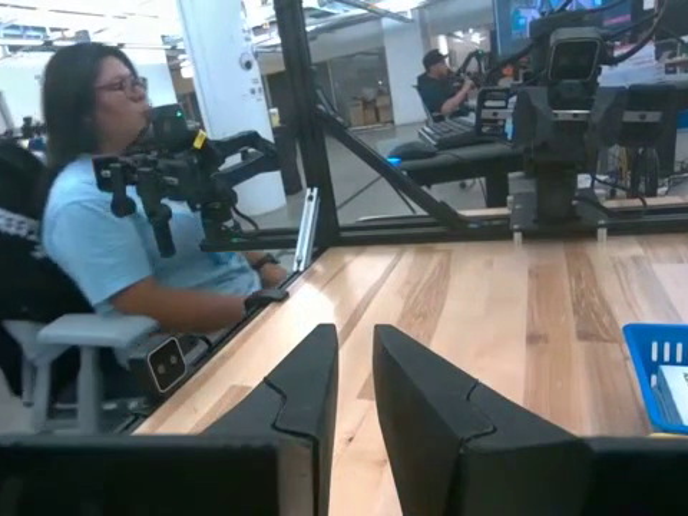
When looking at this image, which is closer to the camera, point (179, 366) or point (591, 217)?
point (179, 366)

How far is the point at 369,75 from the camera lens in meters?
3.754

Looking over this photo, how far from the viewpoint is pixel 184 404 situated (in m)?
0.439

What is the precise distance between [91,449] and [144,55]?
4872 mm

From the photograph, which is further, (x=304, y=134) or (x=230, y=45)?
(x=230, y=45)

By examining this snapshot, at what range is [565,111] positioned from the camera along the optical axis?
1.716ft

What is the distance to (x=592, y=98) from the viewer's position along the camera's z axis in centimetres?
51.2

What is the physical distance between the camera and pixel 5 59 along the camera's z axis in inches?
152.35

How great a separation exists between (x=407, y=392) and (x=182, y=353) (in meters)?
0.441

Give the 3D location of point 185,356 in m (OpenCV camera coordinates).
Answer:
(-0.168, 0.104, 0.481)

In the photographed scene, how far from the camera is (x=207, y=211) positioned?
35.49 inches

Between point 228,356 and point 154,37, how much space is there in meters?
4.481

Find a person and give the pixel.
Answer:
(111, 244)

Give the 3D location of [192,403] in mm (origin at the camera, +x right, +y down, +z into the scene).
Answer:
(-146, 141, 439)

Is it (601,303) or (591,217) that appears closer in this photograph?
(601,303)

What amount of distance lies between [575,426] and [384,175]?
48.9cm

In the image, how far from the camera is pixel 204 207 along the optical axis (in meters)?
0.896

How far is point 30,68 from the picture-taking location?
397.0cm
